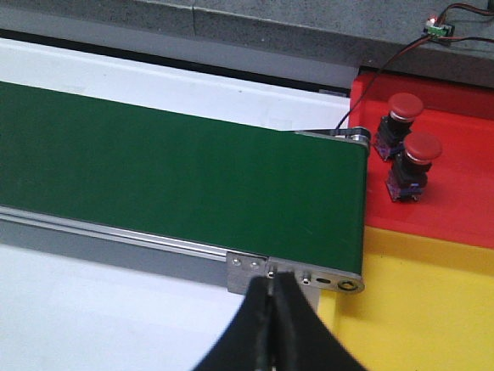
Suppose the right side of the image were blacked out. Would the part of the red tray at 481,199 be hidden? Answer: yes
Before grasping, the arm should get the red tray at 481,199 into the image centre. Should the camera yaw right or left? Answer: right
